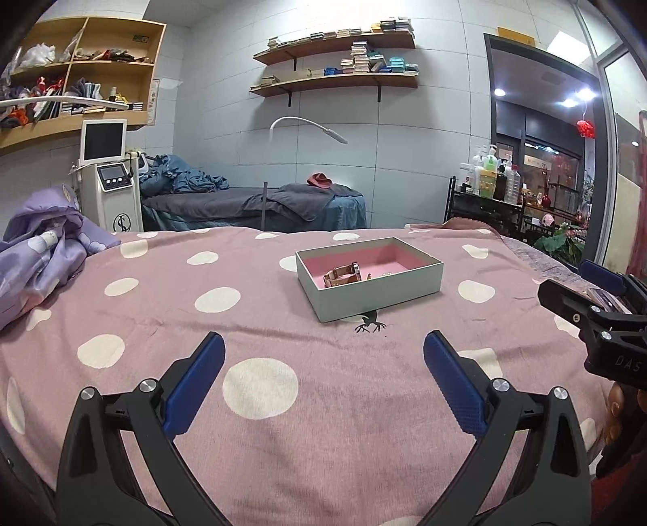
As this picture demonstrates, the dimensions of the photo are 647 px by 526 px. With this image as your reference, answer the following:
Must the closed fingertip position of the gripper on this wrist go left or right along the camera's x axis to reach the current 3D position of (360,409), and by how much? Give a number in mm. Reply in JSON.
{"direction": "right", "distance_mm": 30}

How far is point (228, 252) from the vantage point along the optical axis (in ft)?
1.71

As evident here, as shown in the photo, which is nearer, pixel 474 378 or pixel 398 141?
pixel 474 378

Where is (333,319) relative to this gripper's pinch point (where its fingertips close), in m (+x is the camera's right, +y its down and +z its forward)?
(0.013, 0.041, 0.185)

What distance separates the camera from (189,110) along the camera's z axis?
207.3 centimetres

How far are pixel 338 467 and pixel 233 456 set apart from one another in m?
0.08

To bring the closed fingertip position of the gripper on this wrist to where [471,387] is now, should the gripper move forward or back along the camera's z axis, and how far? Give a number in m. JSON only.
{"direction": "back", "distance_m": 0.066}

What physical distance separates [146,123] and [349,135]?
1478mm

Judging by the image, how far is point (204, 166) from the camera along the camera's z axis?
2170mm

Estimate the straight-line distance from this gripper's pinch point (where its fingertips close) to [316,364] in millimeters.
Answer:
119

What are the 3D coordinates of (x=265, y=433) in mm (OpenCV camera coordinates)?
(-43, 130, 151)

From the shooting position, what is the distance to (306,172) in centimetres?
173.2

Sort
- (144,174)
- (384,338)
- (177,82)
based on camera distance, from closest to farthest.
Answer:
(384,338)
(144,174)
(177,82)

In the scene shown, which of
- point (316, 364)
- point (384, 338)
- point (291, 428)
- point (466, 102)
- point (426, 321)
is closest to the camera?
point (291, 428)

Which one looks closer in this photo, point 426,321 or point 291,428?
point 291,428

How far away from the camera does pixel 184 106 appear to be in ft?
6.86

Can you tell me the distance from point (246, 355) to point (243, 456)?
0.371 feet

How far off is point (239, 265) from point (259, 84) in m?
1.69

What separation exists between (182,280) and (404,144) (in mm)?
1468

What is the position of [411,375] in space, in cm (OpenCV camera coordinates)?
(8.4, 10.9, 20.9)

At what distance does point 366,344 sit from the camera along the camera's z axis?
0.867ft

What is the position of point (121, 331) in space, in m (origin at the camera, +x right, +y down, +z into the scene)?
(-0.257, 0.090, 0.230)

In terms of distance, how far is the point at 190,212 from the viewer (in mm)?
1330

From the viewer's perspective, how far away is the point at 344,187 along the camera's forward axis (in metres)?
1.39

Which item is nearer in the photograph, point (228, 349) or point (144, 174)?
point (228, 349)

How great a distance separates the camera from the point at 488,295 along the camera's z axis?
326 mm

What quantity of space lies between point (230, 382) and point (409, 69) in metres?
1.65
